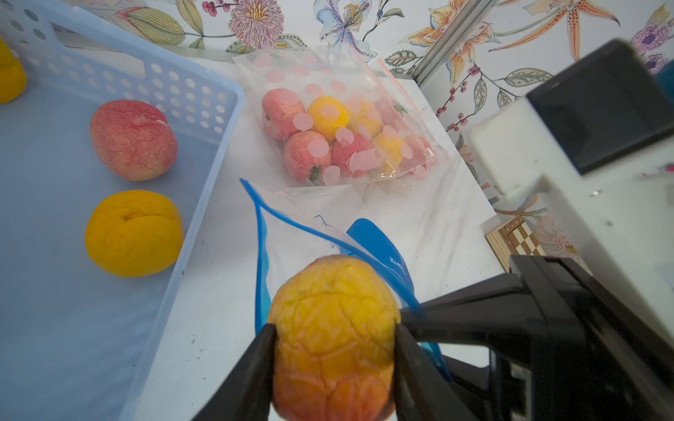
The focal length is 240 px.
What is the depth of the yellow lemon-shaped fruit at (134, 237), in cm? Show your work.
Real size: about 6.3 cm
Edges: (134, 190), (134, 276)
Size in the image = 276 - 190 = 86 px
Distance = focal length * real size / size in the image = 240 * 6.3 / 86 = 17.6 cm
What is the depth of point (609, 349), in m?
0.08
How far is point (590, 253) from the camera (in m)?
0.08
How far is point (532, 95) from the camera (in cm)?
7.5
